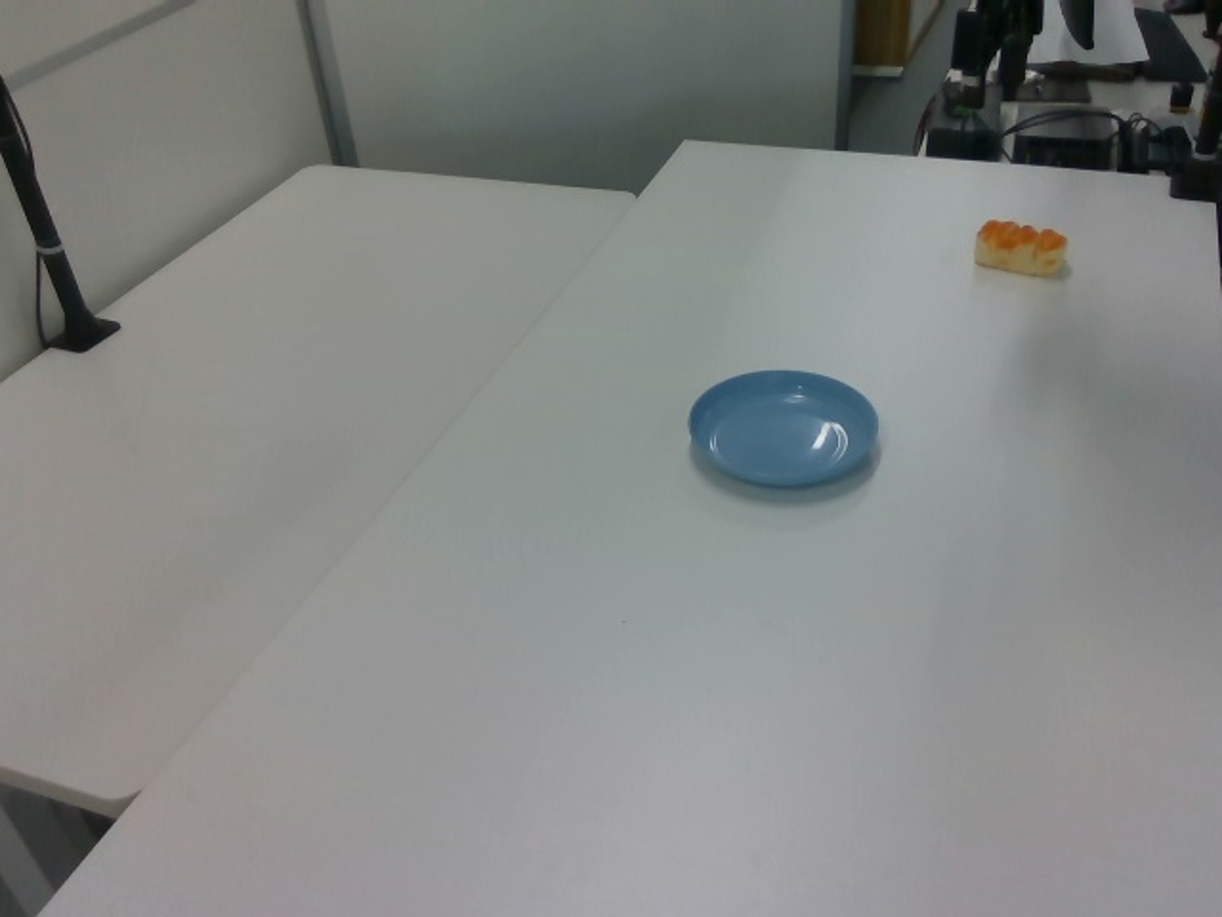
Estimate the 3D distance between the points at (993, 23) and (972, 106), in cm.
8.1
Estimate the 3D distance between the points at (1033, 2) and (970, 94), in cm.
13.0
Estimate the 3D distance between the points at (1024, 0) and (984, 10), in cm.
7.2
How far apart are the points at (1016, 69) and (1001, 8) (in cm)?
10.5
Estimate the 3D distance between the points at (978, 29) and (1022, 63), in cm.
13.1
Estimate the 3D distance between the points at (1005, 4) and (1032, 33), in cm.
9.1
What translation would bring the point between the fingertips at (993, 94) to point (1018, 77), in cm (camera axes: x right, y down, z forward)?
3.3, -2.4, 1.7
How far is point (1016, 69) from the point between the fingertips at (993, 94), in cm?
4.5
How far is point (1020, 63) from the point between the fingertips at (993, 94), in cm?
4.8
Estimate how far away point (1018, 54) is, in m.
1.25
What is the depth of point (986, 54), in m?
1.19
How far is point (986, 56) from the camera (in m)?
1.19
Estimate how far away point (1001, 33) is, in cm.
118.1
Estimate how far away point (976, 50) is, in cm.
116.4
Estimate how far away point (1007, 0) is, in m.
1.18
